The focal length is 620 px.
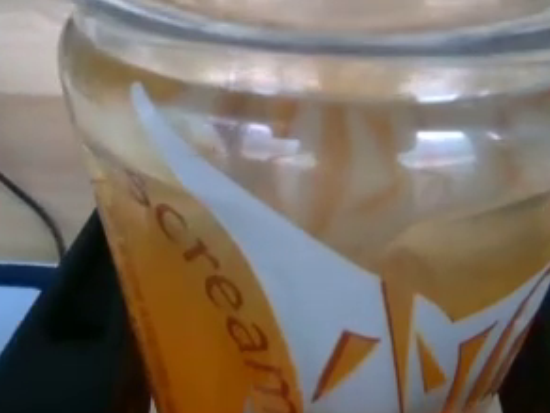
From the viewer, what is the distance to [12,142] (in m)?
0.524

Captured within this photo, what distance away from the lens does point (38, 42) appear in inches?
22.44

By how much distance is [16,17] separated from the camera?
22.06 inches

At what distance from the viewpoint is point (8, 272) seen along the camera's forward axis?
27.8 centimetres

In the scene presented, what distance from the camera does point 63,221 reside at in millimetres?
427

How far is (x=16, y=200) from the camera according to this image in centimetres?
45.3

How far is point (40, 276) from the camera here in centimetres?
27.4
